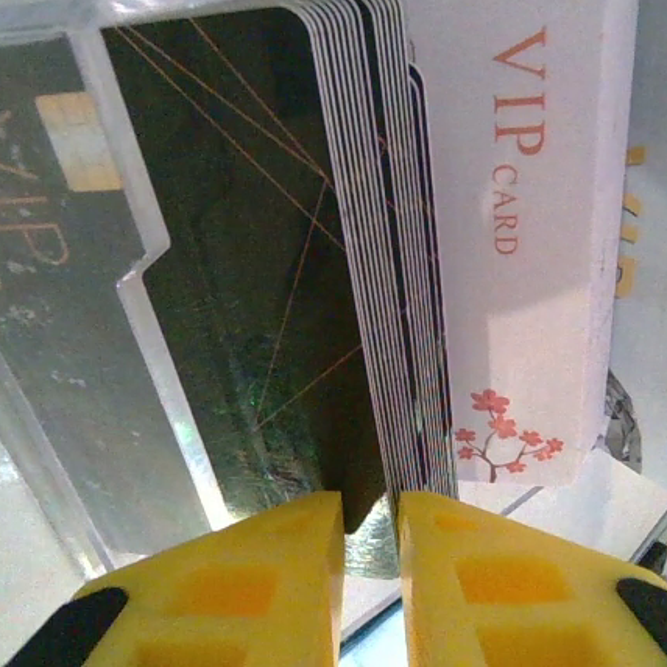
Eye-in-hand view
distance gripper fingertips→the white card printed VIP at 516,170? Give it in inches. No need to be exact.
2

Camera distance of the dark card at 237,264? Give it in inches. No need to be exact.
3

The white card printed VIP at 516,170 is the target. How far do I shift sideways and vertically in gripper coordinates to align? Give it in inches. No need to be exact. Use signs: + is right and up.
(1, 2)

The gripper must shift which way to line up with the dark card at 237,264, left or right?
left

